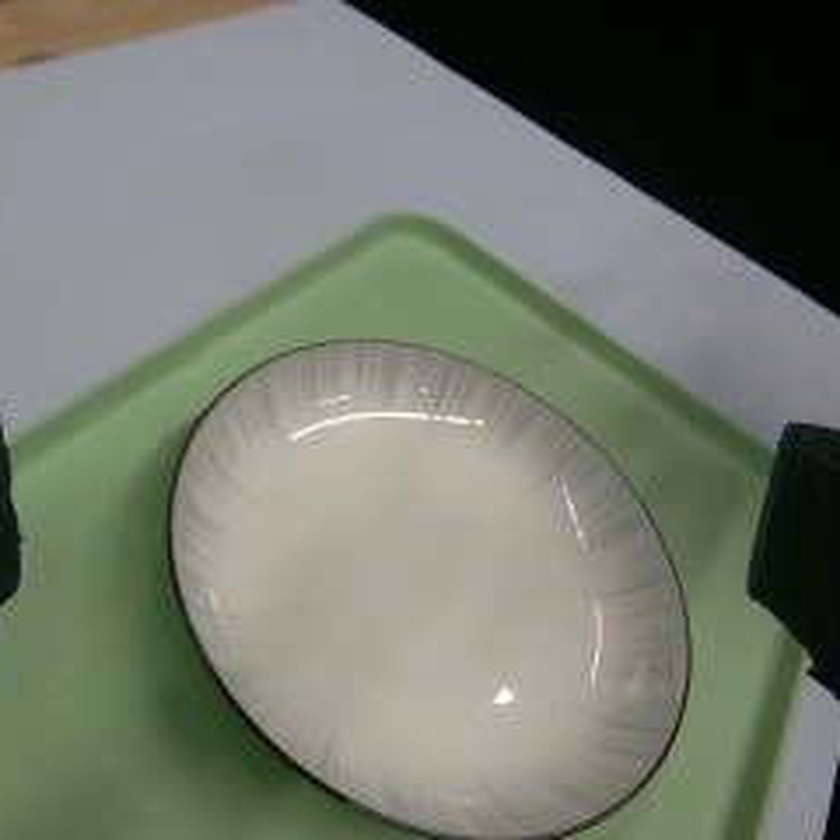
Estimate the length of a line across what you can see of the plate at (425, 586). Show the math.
Real span ~ 17.8 cm
Opposite edges: (227, 388), (633, 794)
Apparent span = sqrt((633 - 227)**2 + (794 - 388)**2) = 574 px
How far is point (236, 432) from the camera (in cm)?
26.7
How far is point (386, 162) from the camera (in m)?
0.46
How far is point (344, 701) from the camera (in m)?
0.24
